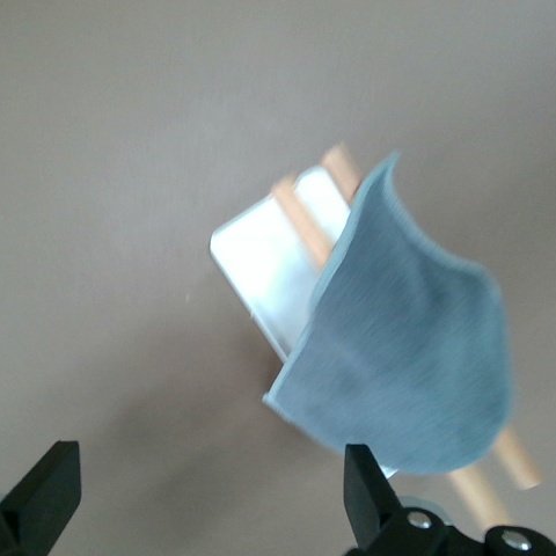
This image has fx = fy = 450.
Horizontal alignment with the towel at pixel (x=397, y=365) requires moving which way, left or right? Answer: right
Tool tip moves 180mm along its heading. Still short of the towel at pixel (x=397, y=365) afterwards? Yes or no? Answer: No.
